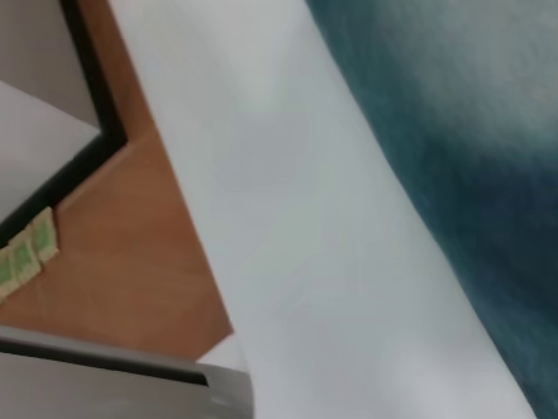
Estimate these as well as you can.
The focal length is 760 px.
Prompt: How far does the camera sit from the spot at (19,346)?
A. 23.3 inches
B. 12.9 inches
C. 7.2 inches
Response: A

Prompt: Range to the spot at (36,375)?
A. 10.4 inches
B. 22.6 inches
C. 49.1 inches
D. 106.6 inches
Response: B

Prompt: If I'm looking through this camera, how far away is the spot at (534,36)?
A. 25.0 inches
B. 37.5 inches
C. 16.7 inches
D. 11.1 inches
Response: D

